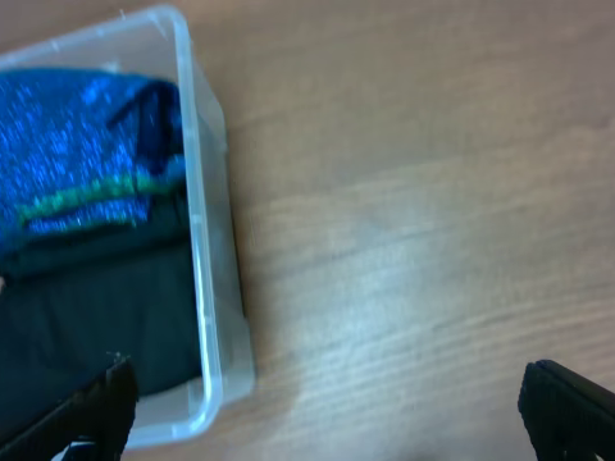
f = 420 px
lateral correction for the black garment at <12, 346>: Left.
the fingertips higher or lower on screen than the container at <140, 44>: Lower.
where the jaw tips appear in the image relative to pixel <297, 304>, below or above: Below.
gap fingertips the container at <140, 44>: 444 mm.
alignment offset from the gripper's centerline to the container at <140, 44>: 196 mm left, 68 mm up.
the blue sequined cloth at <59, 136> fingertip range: 361 mm.
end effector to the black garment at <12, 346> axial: 190 mm.
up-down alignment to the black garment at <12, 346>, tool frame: 154 mm down.
